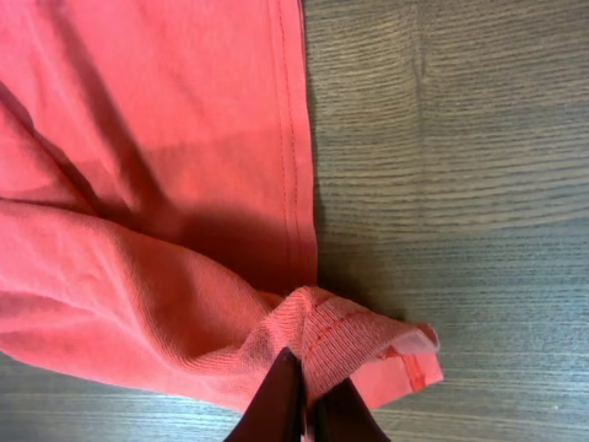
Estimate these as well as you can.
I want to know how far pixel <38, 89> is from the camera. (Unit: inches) 8.5 in
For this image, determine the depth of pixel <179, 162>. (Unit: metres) 0.207 m
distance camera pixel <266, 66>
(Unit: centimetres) 18.6 cm
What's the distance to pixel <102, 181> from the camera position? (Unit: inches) 8.5 in
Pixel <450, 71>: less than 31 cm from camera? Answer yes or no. Yes
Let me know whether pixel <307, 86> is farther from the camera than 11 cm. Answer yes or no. Yes
